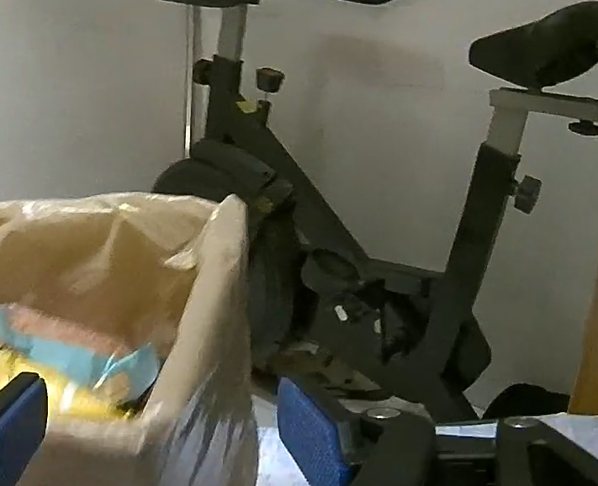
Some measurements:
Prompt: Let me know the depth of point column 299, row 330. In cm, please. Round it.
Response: 117

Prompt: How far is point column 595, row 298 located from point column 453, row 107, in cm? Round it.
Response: 70

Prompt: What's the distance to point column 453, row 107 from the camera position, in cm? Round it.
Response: 116

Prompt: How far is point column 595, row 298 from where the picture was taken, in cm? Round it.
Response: 53

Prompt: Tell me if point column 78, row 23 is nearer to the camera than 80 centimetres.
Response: no

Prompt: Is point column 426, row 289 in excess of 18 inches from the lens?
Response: yes

